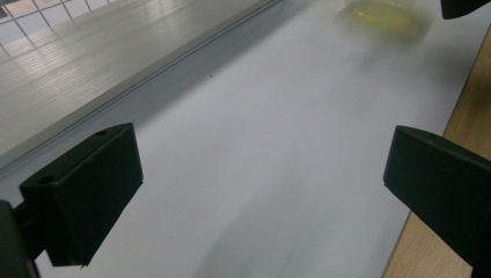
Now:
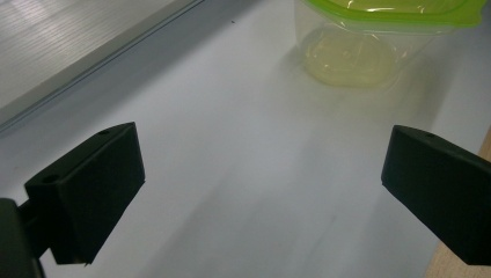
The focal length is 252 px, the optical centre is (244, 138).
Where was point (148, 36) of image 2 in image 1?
[136, 89]
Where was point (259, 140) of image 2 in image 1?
[229, 184]
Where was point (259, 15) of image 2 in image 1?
[235, 70]
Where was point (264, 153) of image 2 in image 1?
[232, 196]
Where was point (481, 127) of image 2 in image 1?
hidden
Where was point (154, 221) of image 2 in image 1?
[130, 261]
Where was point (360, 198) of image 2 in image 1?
[315, 237]
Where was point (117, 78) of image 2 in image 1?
[106, 127]
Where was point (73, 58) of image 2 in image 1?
[67, 110]
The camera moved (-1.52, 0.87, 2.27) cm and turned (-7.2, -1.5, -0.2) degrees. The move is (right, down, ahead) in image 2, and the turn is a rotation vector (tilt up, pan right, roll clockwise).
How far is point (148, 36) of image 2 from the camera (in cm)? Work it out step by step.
Match in image 1: (136, 89)
Lens distortion: small
With the camera's turn undone = (136, 89) rotated by (7.2, 1.5, 0.2) degrees = (141, 55)
Disparity in y = 55 - 36 = 19 px
Pixels from centre = 55 - 138 = -83 px
Depth = (focal length * move down - pixels from centre * move ahead) / disparity = (252 * 0.87 - (-83) * 2.27) / 19 = (219.24 - (-188.41)) / 19 = 407.65 / 19 = 21.5 cm
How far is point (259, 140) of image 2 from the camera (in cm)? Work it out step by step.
Match in image 1: (229, 184)
Lens distortion: small
With the camera's turn undone = (229, 184) rotated by (7.2, 1.5, 0.2) degrees = (236, 152)
Disparity in x = 236 - 259 = -23 px
Pixels from centre = 236 - 244 = -8 px
Depth = (focal length * move right - pixels from centre * move ahead) / disparity = (252 * (-1.52) - (-8) * 2.27) / (-23) = (-383.04 - (-18.16)) / (-23) = -364.88 / (-23) = 15.9 cm
